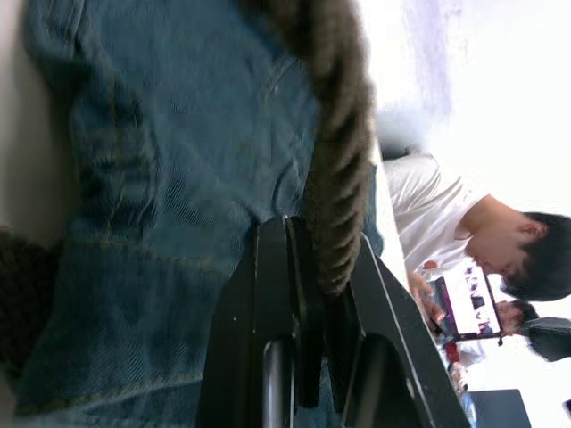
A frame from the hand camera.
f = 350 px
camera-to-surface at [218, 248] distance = 14.2 centimeters
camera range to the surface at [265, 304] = 6.0 centimeters
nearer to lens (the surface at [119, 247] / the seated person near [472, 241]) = The surface at [119, 247]
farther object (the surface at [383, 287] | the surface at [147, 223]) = The surface at [147, 223]
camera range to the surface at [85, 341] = 8.8 centimeters
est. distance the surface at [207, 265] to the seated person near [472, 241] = 91.5 centimeters
